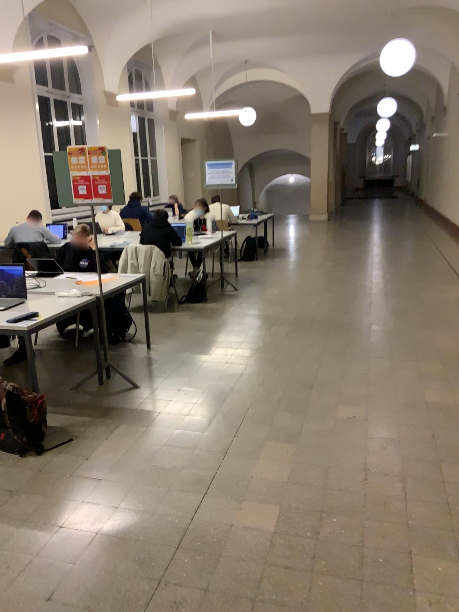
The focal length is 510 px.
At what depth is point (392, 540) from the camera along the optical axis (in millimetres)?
2275

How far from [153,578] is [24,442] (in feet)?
4.59

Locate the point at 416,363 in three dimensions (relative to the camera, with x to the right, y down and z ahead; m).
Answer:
(1.60, 0.55, 4.32)

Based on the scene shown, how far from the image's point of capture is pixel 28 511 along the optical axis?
2.54 metres

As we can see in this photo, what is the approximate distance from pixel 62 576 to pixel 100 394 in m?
1.84

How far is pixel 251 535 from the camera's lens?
233 centimetres

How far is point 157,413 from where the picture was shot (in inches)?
140

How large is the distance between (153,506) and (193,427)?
84 cm

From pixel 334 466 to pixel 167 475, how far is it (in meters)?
0.94

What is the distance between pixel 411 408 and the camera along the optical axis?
352 centimetres

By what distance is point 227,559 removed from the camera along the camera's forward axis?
2.19 meters

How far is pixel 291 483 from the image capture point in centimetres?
271

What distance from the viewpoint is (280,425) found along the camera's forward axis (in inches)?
131

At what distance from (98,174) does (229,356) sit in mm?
1936

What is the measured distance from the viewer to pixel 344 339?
4.92 metres

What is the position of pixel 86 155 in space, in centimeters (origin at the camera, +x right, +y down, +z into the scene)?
(-106, -107, 376)

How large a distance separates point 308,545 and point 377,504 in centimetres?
47

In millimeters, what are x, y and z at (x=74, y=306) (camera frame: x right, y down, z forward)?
(-1129, 49, 3703)

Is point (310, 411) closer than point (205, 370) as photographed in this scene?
Yes
